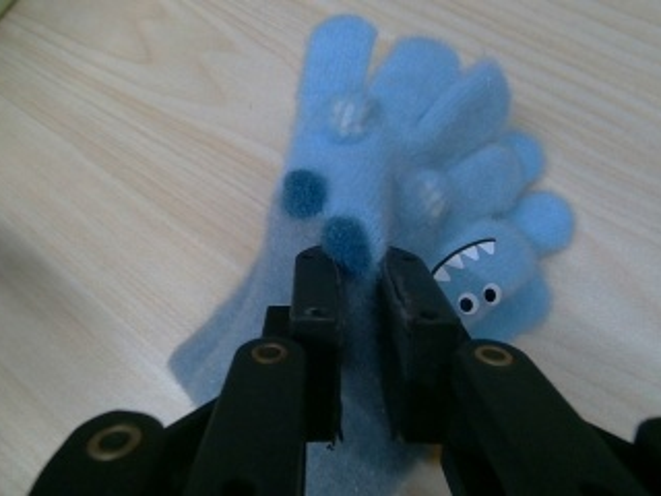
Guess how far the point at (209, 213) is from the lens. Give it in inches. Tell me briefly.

Roughly 6.6 in from the viewpoint.

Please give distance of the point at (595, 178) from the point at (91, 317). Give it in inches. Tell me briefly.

That's roughly 7.2 in.

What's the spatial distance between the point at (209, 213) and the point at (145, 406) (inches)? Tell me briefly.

That's roughly 2.8 in.

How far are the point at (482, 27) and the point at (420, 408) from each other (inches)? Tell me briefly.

6.0 in or so.

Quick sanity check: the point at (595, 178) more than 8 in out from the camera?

No.

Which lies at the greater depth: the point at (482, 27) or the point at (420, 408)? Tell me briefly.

The point at (482, 27).

